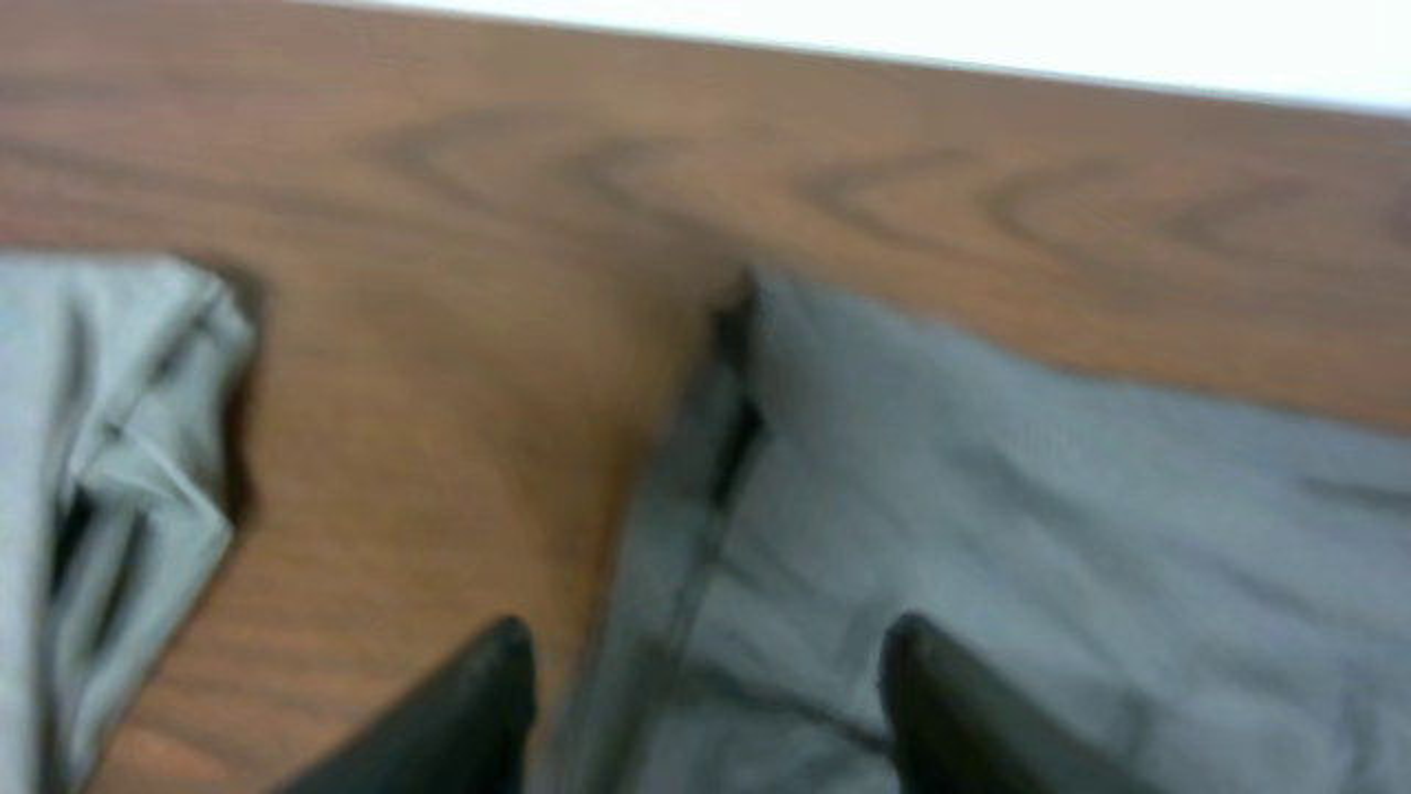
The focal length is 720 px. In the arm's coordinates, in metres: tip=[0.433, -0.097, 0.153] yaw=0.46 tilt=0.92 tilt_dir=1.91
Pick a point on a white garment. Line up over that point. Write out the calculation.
White garment: at (124, 329)
Where the gripper would land: (630, 707)
Offset right in the image: about -0.173 m
Offset up in the image: about 0.106 m
Image right, in the arm's axes = (cos(yaw), sin(yaw)) = (cos(0.46), sin(0.46)) = (0.896, 0.444)
Image up, in the arm's axes = (-sin(yaw), cos(yaw)) = (-0.444, 0.896)
Move = offset right * image right + offset up * image up = -0.173 * (0.896, 0.444) + 0.106 * (-0.444, 0.896) = (-0.202, 0.018) m
Goal = tip + move = (0.433, -0.097) + (-0.202, 0.018) = (0.231, -0.079) m
Distance to move = sqrt((-0.202)^2 + 0.018^2) = 0.203 m
Lined up before moving (within 0.02 m)? 0.203 >= 0.02, so no
